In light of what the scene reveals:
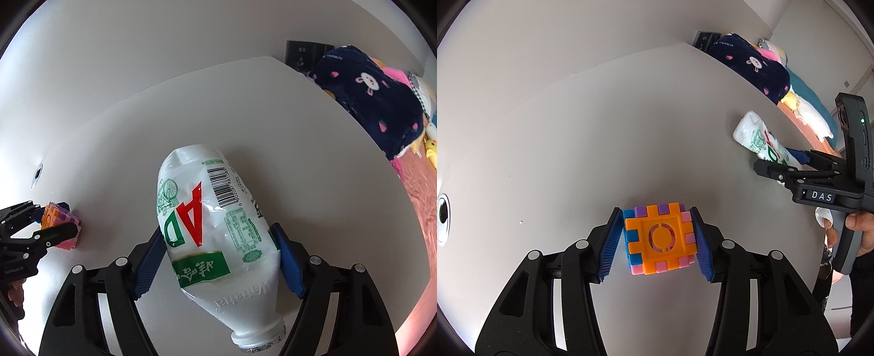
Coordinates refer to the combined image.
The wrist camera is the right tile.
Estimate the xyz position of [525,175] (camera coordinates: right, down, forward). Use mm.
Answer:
(-121, 1, 121)

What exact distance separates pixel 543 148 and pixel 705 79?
10.65 inches

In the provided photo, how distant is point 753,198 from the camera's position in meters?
0.167

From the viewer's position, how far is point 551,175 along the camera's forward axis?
5.05 inches

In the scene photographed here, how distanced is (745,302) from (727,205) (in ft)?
0.397

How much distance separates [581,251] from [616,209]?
0.042 meters

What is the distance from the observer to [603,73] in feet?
0.668

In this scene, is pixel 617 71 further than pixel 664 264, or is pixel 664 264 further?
pixel 617 71

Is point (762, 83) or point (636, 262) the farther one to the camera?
point (762, 83)

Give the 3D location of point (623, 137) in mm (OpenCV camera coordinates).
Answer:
(-33, -37, 162)

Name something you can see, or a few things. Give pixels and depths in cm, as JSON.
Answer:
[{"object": "crumpled white plastic bottle", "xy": [756, 137], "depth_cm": 16.3}, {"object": "white table", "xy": [600, 123], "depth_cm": 16.3}]

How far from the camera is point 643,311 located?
0.099 meters

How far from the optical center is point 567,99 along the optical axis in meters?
0.168

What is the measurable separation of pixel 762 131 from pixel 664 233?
163mm

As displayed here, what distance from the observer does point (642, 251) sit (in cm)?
8.6

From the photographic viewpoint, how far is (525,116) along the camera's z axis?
0.146 meters

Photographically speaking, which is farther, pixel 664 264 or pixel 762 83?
pixel 762 83

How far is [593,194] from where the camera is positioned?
0.132 metres
